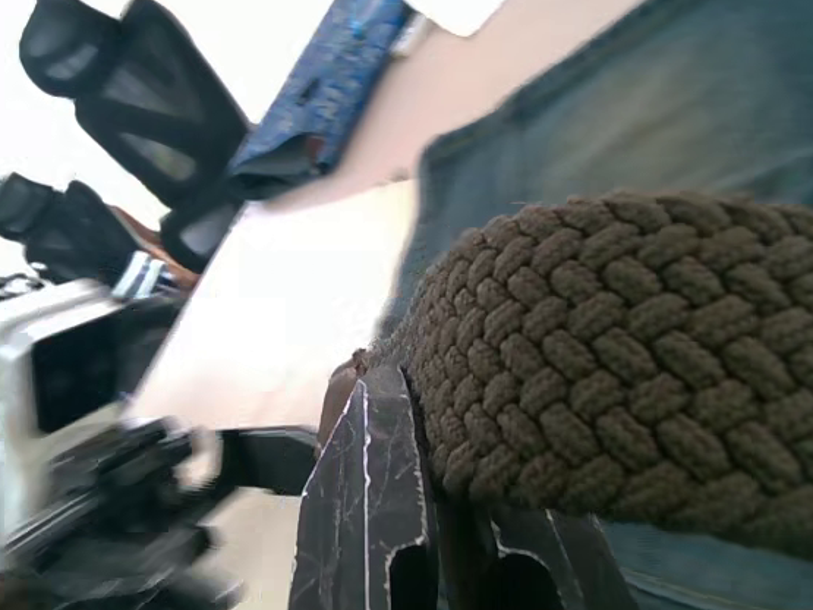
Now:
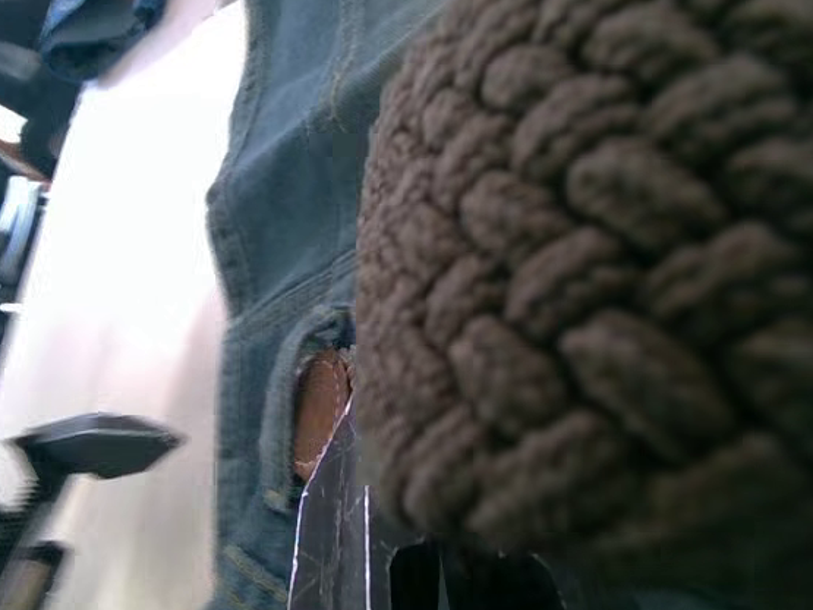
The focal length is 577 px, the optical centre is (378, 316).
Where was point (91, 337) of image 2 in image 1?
[227, 403]
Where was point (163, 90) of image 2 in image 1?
[328, 225]
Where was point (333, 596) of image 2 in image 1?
on the gripper
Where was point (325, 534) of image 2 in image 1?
on the gripper
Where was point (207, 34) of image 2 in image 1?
[377, 196]
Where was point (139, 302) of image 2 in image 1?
[285, 383]
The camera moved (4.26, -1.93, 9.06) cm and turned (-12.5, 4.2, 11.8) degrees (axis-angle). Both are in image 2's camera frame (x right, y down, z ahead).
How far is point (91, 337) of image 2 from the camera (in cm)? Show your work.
In image 1: (227, 403)
Lens distortion: small
With the camera's turn undone = (227, 403) rotated by (12.5, -4.2, -11.8) degrees = (192, 311)
Shift in x = 192 - 91 = 101 px
Pixels from centre = 192 - 378 = -186 px
Depth = (focal length * move right - pixels from centre * move ahead) / shift = (577 * 4.26 - (-186) * 9.06) / 101 = (2458.02 - (-1685.16)) / 101 = 4143.18 / 101 = 41.0 cm
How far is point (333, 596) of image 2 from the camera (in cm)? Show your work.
In image 1: it moves with the camera, so can't triangulate
Depth by eye ≈ 6.2 cm
